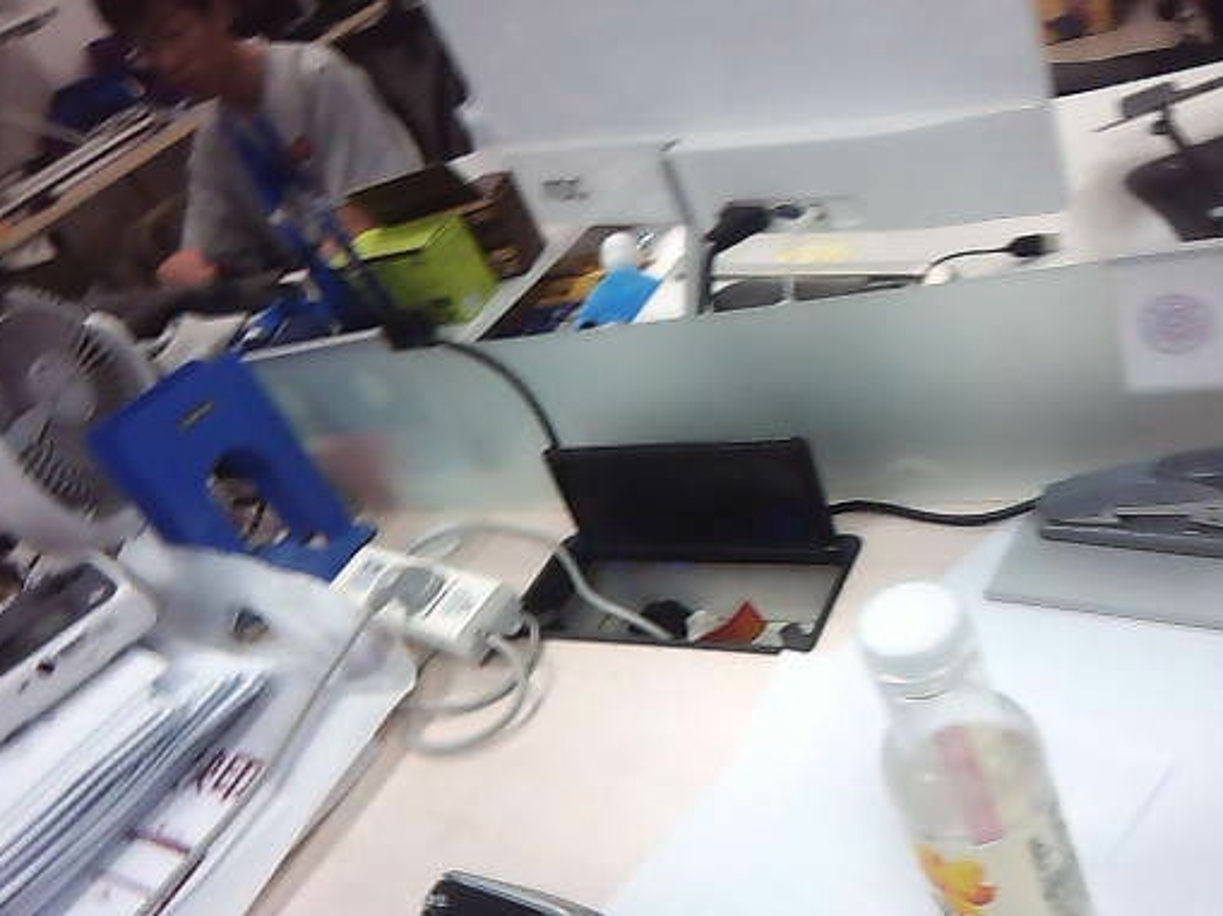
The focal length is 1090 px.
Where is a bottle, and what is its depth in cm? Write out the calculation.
Pixel: (967, 777)
Opposite edges: (898, 810), (1044, 762)
Span in the image = sqrt((1044 - 898)**2 + (810 - 762)**2) = 154 px
Actual span ~ 5.8 cm
Distance = focal length * actual span / span in the image = 1090 * 5.8 / 154 = 41.1 cm
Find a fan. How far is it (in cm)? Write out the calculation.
Pixel: (37, 369)
Opposite edges: (49, 296), (49, 551)
Span in the image = 551 - 296 = 255 px
Actual span ~ 23.6 cm
Distance = focal length * actual span / span in the image = 1090 * 23.6 / 255 = 100.9 cm
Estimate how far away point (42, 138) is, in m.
3.605
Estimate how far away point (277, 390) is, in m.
0.970
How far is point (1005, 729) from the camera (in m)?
0.402
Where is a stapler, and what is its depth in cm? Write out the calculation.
Pixel: (1180, 503)
Opposite edges: (1158, 548), (1165, 457)
Span in the image = sqrt((1165 - 1158)**2 + (548 - 457)**2) = 91 px
Actual span ~ 5.3 cm
Distance = focal length * actual span / span in the image = 1090 * 5.3 / 91 = 63.5 cm
